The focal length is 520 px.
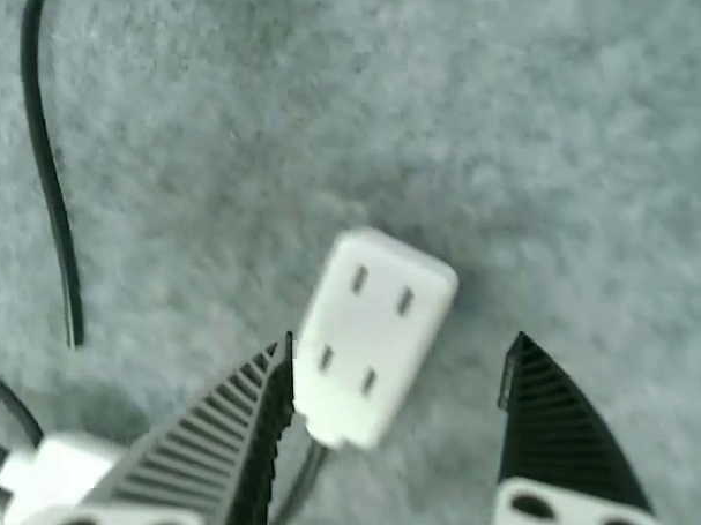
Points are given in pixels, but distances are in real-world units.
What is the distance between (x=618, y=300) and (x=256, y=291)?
9.8 cm

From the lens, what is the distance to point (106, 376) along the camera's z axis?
168 mm

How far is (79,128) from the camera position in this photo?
165 millimetres

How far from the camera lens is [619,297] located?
132 mm

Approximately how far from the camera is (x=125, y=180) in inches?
6.38

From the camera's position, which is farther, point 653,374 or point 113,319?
point 113,319

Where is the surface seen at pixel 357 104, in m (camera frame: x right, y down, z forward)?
(0.002, -0.043, 0.143)

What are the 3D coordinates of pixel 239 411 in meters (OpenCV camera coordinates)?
(-0.020, 0.027, 0.096)

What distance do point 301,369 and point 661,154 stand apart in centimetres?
10.5

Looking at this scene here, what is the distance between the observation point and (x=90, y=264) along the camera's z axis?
6.57 inches

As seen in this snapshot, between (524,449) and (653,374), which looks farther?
(653,374)

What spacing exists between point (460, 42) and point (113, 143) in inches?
4.20

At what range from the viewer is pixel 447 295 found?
129 millimetres

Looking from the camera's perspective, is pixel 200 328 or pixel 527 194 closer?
pixel 527 194

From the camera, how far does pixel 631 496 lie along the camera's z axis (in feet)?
0.258

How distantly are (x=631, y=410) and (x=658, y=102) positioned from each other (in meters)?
0.077

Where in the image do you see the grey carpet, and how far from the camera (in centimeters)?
[560,128], 13.2 centimeters

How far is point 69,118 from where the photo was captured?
16.5cm
